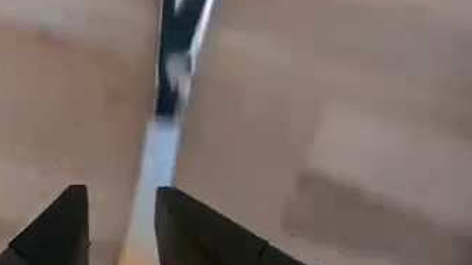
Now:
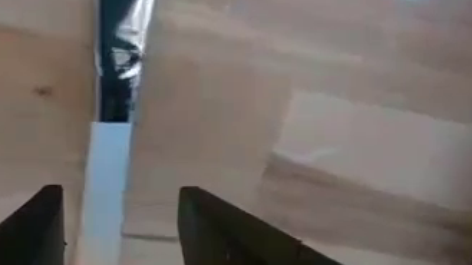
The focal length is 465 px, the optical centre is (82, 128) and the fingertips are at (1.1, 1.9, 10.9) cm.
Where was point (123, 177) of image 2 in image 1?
[170, 176]
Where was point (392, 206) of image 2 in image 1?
[428, 226]
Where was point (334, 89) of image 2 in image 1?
[364, 111]
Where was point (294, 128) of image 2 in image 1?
[327, 145]
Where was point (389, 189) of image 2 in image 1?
[421, 209]
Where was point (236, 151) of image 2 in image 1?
[272, 163]
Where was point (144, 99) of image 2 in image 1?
[194, 111]
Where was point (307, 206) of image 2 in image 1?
[338, 218]
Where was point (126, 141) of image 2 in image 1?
[174, 145]
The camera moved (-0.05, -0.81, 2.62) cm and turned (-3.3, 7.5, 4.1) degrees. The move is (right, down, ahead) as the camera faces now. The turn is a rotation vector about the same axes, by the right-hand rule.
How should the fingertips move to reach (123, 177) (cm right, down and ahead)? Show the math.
Same point in image 1: (170, 176)
Lens distortion: small
Corrected for the turn = (170, 176) rotated by (3.3, -7.5, -4.1) degrees = (110, 144)
Parallax in y = 144 - 177 = -33 px
Pixels from centre = 144 - 128 = 16 px
Depth = (focal length * move down - pixels from centre * move ahead) / parallax = (465 * (-0.81) - 16 * 2.62) / (-33) = (-376.65 - 41.92) / (-33) = -418.57 / (-33) = 12.7 cm
Right of the camera = (x - centre x) * depth / focal length = (123 - 82) * 12.7 / 465 = 1.1 cm
Down from the camera = (y - centre y) * depth / focal length = (177 - 128) * 12.7 / 465 = 1.3 cm
From the fingertips = (right, down, depth) - fingertips = (1.1, 1.3, 12.7) - (1.1, 1.9, 10.9) = (0.0, -0.6, 1.8) cm
If I closed now, would that point be between the fingertips? no
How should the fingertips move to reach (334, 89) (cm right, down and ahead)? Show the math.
Same point in image 1: (364, 111)
Lens distortion: small
Corrected for the turn = (364, 111) rotated by (3.3, -7.5, -4.1) degrees = (285, 69)
Parallax in x = 285 - 334 = -49 px
Pixels from centre = 285 - 82 = 203 px
Depth = (focal length * move right - pixels from centre * move ahead) / parallax = (465 * (-0.05) - 203 * 2.62) / (-49) = (-23.25 - 531.86) / (-49) = -555.11 / (-49) = 11.3 cm
Right of the camera = (x - centre x) * depth / focal length = (334 - 82) * 11.3 / 465 = 6.1 cm
Down from the camera = (y - centre y) * depth / focal length = (89 - 128) * 11.3 / 465 = -0.9 cm
From the fingertips = (right, down, depth) - fingertips = (6.1, -0.9, 11.3) - (1.1, 1.9, 10.9) = (5.0, -2.8, 0.4) cm
If I closed now, would that point be between the fingertips? no
